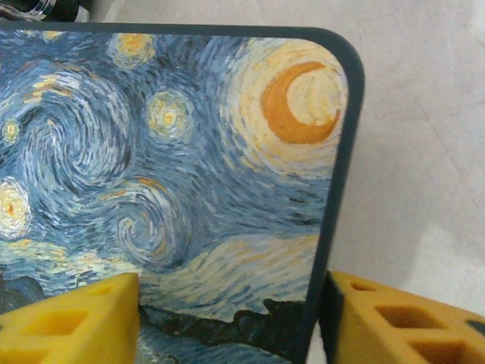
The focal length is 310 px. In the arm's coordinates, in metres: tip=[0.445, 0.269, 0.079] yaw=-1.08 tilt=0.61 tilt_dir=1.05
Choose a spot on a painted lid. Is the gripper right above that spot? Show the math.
Painted lid: pixel (158, 156)
Going straight down, the gripper lands at: (231, 291)
Error right in the image ≈ -0.016 m
Error up in the image ≈ 0.039 m
Image right, in the arm's axes = (cos(yaw), sin(yaw)) = (cos(-1.08), sin(-1.08)) = (0.471, -0.882)
Image up, in the arm's axes = (-sin(yaw), cos(yaw)) = (0.882, 0.471)
Move = error right * image right + error up * image up = -0.016 * (0.471, -0.882) + 0.039 * (0.882, 0.471) = (0.027, 0.032) m
Goal = tip + move = (0.445, 0.269) + (0.027, 0.032) = (0.472, 0.301) m
Length of the move = sqrt(0.027^2 + 0.032^2) = 0.042 m
Lined up (within 0.02 m)? 0.042 >= 0.02, so no
